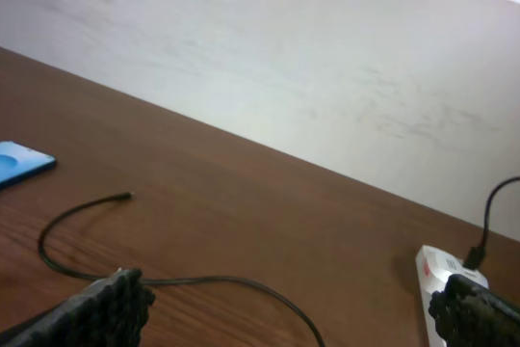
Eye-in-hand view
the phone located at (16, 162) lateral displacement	Left: 34 cm
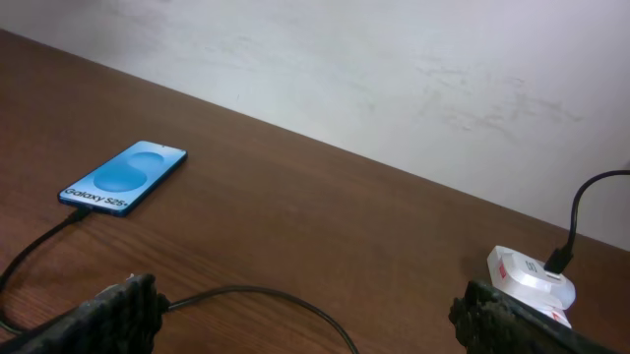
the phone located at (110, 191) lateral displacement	Left: 23 cm
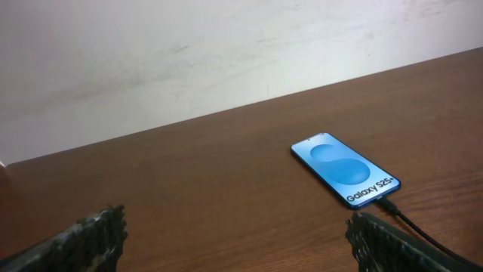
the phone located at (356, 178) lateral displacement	Right: 15 cm
